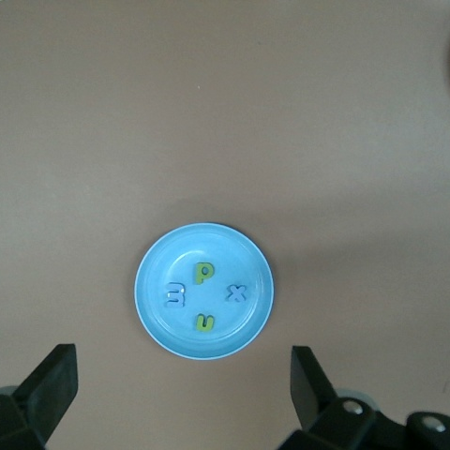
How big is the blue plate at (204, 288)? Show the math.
Actual span ≈ 20.0 cm
Edge pixels: (135, 291), (273, 291)
Apparent span = 273 − 135 = 138 px
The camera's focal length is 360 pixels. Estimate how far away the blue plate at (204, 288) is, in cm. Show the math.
Distance from the camera = focal length × actual span ÷ apparent span = 360 × 20.0 ÷ 138 = 52.2 cm
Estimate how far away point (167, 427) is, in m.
0.561
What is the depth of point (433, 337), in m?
0.566
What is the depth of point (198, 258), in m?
0.541
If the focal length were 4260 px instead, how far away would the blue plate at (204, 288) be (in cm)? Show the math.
Distance from the camera = focal length × actual span ÷ apparent span = 4260 × 20.0 ÷ 138 = 617.4 cm
